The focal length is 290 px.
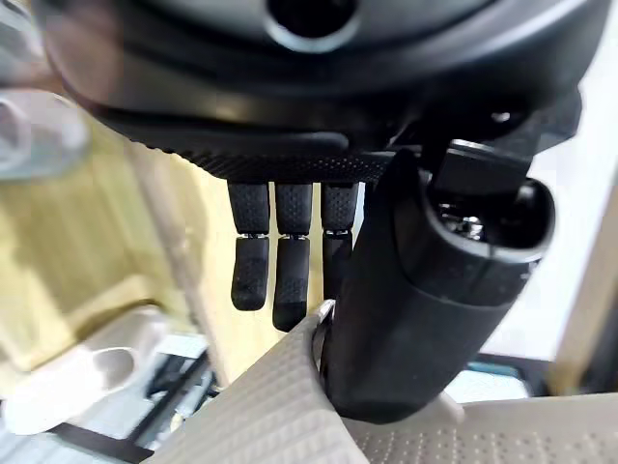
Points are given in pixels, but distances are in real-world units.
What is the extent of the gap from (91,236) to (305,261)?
1.550 ft

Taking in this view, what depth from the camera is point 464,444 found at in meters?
0.081

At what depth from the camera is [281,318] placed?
14.3cm

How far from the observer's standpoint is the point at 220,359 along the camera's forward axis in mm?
262

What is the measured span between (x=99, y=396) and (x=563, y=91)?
1.951 feet

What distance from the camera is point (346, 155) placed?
0.070m

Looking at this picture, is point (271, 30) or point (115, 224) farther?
point (115, 224)

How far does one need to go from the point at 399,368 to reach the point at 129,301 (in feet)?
1.874

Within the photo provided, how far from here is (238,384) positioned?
0.086 metres

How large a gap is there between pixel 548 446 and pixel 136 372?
0.537m

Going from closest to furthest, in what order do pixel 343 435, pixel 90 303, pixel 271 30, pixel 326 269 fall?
pixel 271 30, pixel 343 435, pixel 326 269, pixel 90 303

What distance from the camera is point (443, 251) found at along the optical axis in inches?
1.96

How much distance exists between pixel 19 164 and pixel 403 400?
47.9 cm

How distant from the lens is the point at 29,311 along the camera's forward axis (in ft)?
1.225

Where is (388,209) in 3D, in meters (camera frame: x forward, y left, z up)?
(0.056, -0.013, 0.007)

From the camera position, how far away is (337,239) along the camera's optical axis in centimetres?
14.2

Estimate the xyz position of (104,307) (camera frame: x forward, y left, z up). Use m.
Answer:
(0.469, 0.348, -0.104)

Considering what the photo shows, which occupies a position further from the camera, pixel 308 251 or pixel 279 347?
pixel 308 251

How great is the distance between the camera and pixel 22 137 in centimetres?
32.8

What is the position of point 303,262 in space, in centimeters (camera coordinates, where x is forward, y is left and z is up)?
(14.8, 0.9, -1.0)

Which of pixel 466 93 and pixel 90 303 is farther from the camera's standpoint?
pixel 90 303

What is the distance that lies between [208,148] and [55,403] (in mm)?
525

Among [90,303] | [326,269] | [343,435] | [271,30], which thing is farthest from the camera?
[90,303]
